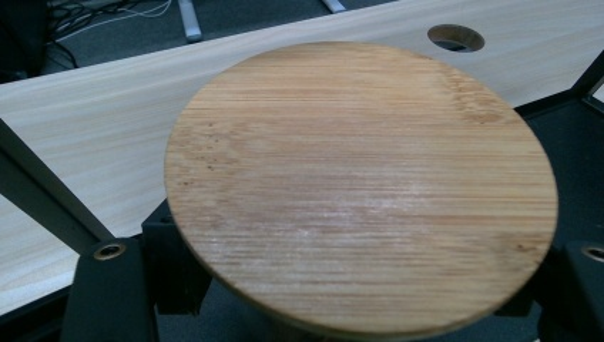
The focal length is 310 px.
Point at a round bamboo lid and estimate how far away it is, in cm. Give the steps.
Pixel: (361, 185)
Edges: (167, 190), (556, 190)
Size in the image = 556 - 167 = 389 px
Real size ≈ 6.0 cm
Depth = focal length × real size / size in the image = 310 × 6.0 / 389 = 4.8 cm
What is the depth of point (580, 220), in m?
0.147
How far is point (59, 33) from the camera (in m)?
1.474
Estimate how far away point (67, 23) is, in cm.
153.0
